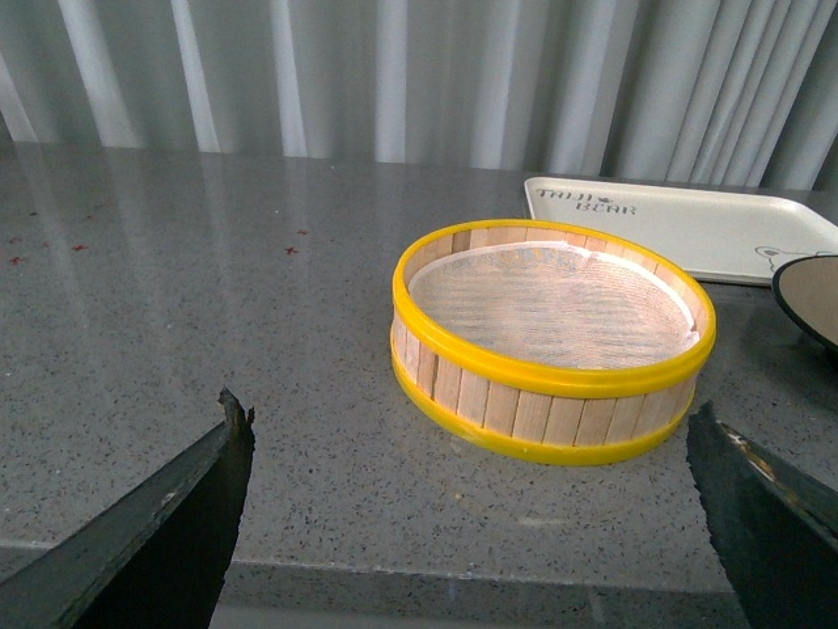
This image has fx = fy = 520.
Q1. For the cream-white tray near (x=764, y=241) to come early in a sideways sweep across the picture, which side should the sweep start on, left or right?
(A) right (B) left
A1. A

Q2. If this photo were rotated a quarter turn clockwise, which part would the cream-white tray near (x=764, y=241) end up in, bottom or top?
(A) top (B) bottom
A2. B

